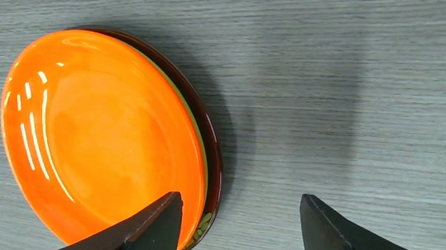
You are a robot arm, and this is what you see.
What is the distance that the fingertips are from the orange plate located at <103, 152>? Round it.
Distance is 11 cm.
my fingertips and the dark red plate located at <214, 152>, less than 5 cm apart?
yep
